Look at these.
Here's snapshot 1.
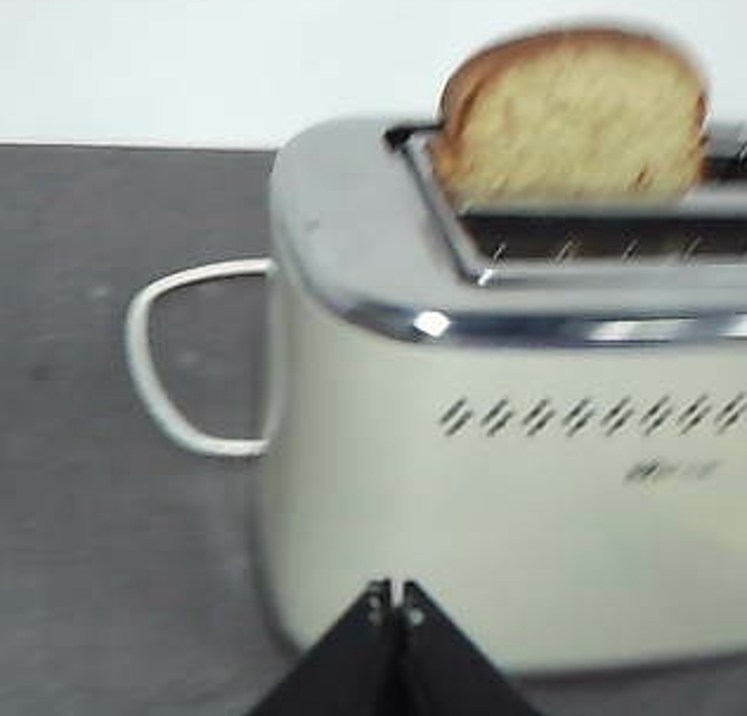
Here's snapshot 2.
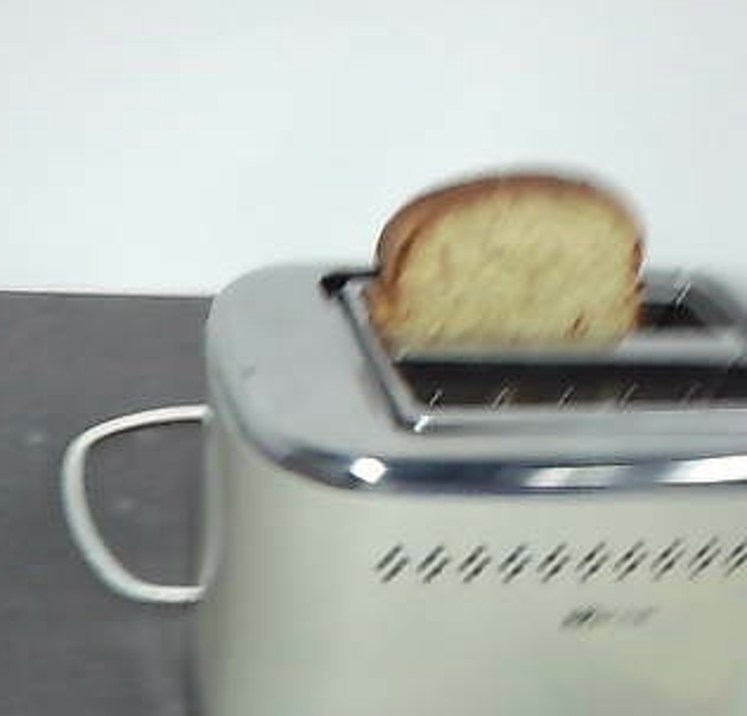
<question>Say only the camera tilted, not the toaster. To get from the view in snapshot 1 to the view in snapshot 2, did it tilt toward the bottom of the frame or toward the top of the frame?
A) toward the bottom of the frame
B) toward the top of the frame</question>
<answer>B</answer>
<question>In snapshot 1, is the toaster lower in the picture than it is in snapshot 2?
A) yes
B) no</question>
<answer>B</answer>
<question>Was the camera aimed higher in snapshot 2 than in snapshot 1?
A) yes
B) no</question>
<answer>A</answer>
